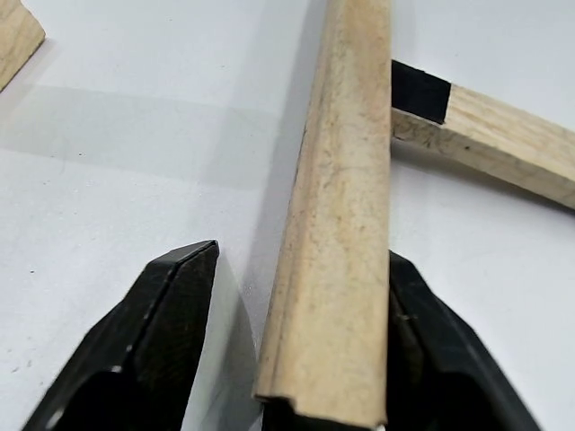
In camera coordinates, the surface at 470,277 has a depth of 10.0 centimeters.
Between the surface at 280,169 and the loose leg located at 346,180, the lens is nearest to the loose leg located at 346,180.
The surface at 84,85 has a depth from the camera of 13.0 centimeters.
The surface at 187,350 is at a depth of 7.3 centimeters.
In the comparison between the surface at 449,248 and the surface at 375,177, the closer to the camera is the surface at 375,177.
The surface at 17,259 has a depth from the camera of 9.8 centimeters.
